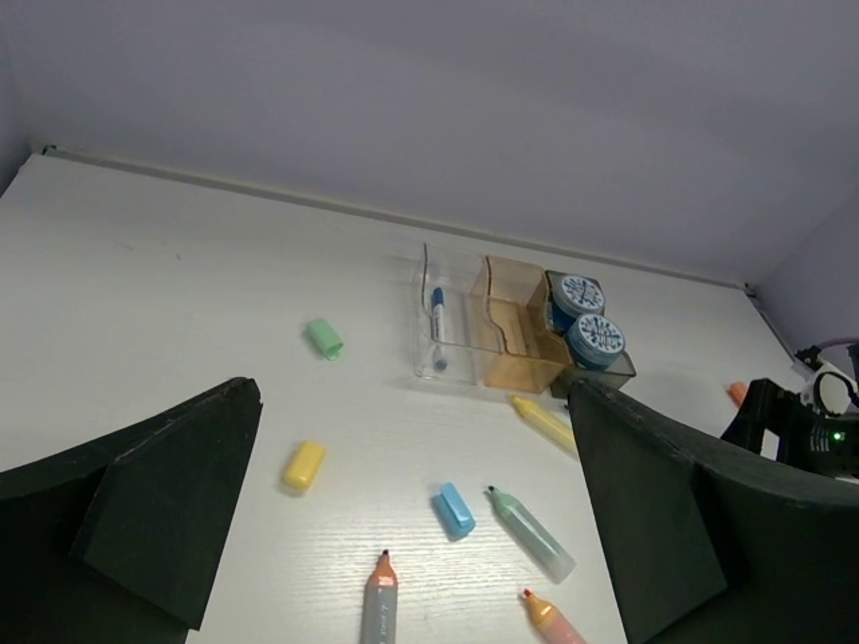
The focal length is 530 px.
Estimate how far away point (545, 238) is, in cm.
85.4
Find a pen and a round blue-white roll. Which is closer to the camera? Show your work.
Pen: at (380, 597), depth ≈ 40.1 cm
Round blue-white roll: at (595, 338), depth ≈ 59.7 cm
Depths: 40.1 < 59.7
Closer to the camera: pen
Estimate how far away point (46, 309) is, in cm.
48.0
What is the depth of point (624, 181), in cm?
78.7
